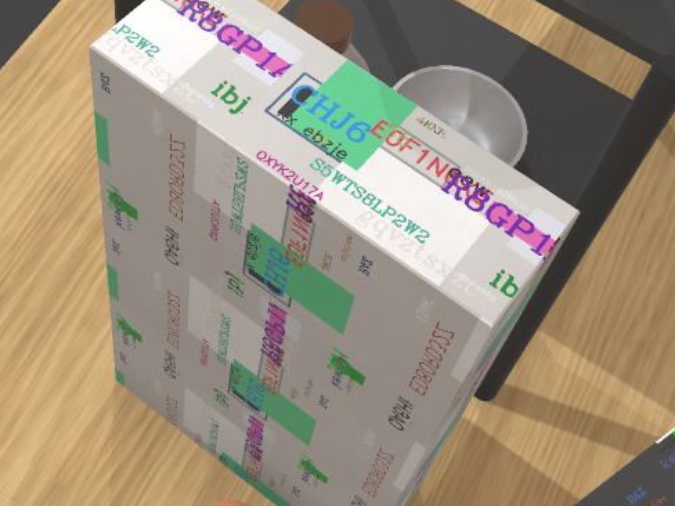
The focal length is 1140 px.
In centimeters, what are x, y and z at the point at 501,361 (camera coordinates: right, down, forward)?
(8.7, 5.8, 61.2)

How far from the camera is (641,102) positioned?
42.6cm

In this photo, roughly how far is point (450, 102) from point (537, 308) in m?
0.23

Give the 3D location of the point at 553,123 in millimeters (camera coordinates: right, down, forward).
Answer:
(143, -86, 757)

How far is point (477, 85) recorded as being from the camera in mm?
737

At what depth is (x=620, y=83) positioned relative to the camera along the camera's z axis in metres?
0.79

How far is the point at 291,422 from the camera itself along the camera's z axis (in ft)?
1.69

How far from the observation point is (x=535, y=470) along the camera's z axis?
63.8 centimetres

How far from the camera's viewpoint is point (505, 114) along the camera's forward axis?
2.399ft

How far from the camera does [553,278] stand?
20.98 inches

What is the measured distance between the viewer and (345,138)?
0.39 metres

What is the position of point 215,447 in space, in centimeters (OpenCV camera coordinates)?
(-6.5, 10.3, 60.4)

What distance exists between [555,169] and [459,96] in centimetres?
7.8

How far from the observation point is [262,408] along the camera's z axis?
0.52 metres
